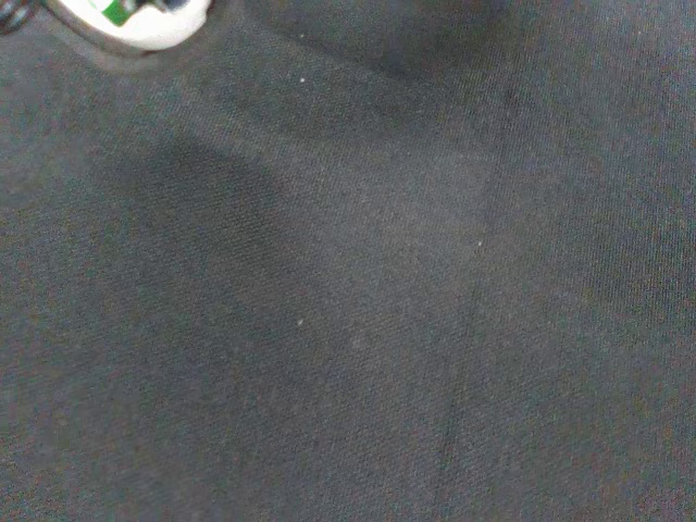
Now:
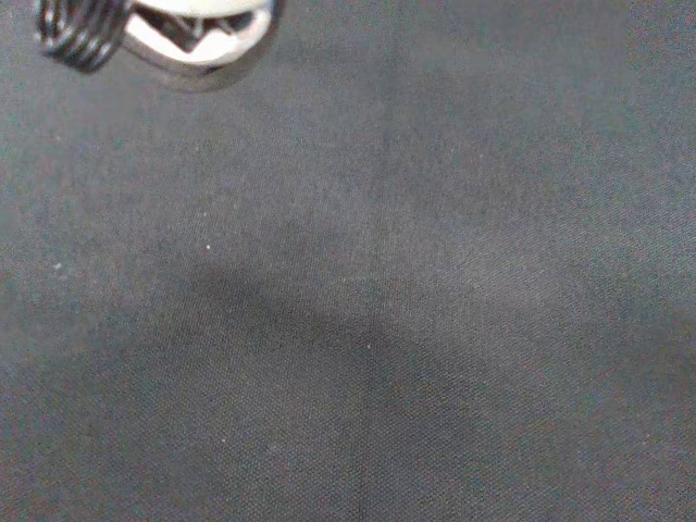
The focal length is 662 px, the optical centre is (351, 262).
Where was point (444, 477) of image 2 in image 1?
[545, 414]
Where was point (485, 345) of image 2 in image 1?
[613, 268]
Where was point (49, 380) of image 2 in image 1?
[93, 208]
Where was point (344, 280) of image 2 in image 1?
[459, 156]
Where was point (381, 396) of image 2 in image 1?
[485, 306]
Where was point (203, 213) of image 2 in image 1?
[298, 34]
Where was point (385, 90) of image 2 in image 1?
out of view
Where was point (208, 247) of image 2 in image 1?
[300, 80]
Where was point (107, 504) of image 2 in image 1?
[154, 372]
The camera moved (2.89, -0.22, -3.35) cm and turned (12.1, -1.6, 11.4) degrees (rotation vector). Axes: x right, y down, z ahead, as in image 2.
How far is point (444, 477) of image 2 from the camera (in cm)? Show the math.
In image 1: (545, 414)
Lens distortion: small
Without the rotation = (545, 414) rotated by (-12.1, 1.6, -11.4) degrees = (622, 524)
Parallax in x = 622 - 444 = 178 px
Pixels from centre = 622 - 351 = 271 px
Depth = (focal length * move right - pixels from centre * move ahead) / parallax = (662 * 2.89 - 271 * (-3.35)) / 178 = (1913.18 - (-907.85)) / 178 = 2821.03 / 178 = 15.8 cm
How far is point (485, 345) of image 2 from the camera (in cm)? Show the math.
In image 1: (613, 268)
Lens distortion: small
Without the rotation = (613, 268) rotated by (-12.1, 1.6, -11.4) degrees = (649, 354)
Parallax in x = 649 - 485 = 164 px
Pixels from centre = 649 - 351 = 298 px
Depth = (focal length * move right - pixels from centre * move ahead) / parallax = (662 * 2.89 - 298 * (-3.35)) / 164 = (1913.18 - (-998.3)) / 164 = 2911.48 / 164 = 17.8 cm
